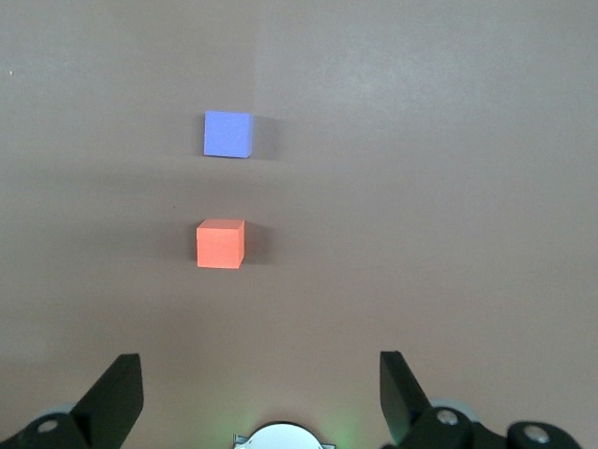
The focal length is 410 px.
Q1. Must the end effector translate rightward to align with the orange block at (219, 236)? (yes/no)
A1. No

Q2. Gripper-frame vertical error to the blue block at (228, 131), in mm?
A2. Go 124 millimeters up.

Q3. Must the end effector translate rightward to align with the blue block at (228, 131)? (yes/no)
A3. No

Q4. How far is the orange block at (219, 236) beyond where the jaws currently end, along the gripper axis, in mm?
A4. Close to 428 millimeters.

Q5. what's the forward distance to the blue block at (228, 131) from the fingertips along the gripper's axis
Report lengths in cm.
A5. I'd say 41.3 centimeters.

